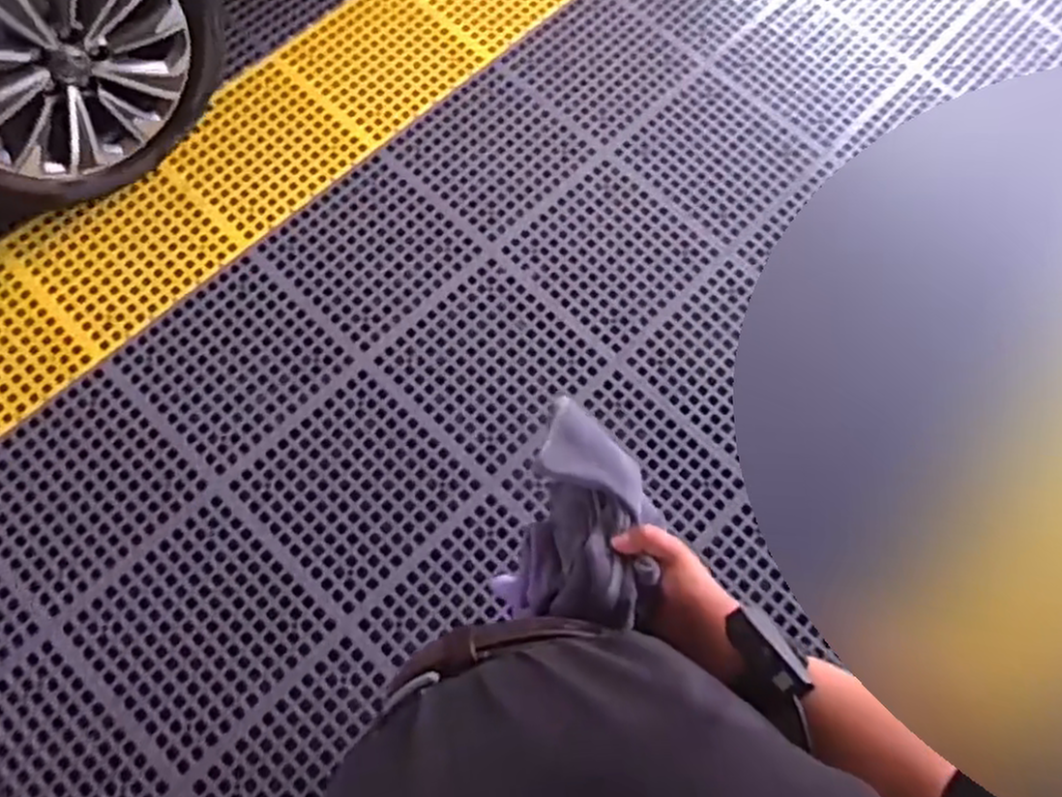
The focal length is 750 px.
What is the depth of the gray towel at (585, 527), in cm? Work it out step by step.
Edge pixels: (588, 412), (516, 618)
Actual size ≈ 18.7 cm
Size in the image = sqrt((588 - 516)^2 + (618 - 412)^2) = 218 px
Depth = focal length * actual size / size in the image = 750 * 18.7 / 218 = 64.3 cm
